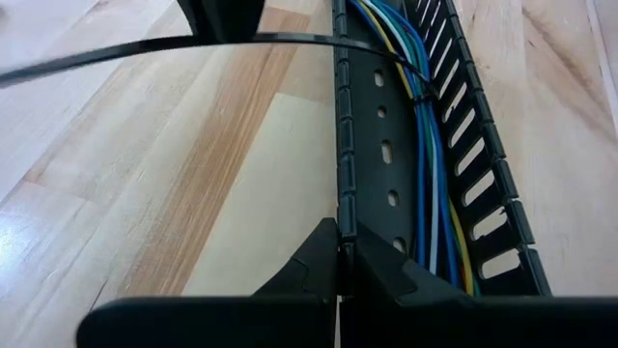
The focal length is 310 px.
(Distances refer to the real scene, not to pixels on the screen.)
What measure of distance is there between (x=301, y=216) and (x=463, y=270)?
0.234 feet

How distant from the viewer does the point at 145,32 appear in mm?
197

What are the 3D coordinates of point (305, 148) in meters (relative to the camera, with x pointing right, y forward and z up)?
(-0.003, 0.161, 0.015)

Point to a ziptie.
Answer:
(162, 44)

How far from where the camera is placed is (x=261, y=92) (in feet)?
0.58

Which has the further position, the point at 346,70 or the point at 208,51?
the point at 208,51

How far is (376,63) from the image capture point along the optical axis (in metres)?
0.18

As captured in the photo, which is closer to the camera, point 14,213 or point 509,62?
point 14,213

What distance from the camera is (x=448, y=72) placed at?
15.5 cm

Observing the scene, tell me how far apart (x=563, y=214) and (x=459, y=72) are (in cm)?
8.6

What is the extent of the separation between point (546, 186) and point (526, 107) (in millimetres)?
52

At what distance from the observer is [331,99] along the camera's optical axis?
0.583 feet

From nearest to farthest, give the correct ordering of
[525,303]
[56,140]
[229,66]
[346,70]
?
[525,303] → [346,70] → [56,140] → [229,66]

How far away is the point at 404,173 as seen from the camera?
148 millimetres

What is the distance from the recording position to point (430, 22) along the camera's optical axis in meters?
0.18

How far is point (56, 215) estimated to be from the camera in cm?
13.8

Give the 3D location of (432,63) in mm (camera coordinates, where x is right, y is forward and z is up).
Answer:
(66, 172, 63)

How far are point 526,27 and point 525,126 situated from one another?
9.3 cm
